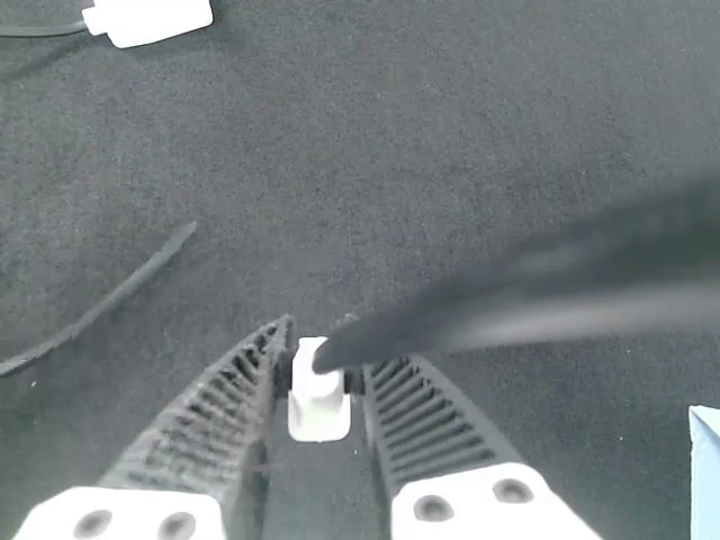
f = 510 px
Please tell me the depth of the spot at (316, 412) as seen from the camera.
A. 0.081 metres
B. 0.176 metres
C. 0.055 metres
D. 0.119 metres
D
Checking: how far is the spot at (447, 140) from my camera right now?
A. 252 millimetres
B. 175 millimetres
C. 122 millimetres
A
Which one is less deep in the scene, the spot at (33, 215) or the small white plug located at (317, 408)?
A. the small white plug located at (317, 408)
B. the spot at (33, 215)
A
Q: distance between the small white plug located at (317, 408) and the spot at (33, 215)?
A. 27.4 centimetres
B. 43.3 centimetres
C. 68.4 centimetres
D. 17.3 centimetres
D
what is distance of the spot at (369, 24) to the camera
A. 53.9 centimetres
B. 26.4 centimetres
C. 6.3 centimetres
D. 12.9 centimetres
B
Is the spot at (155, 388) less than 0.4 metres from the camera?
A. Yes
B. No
A
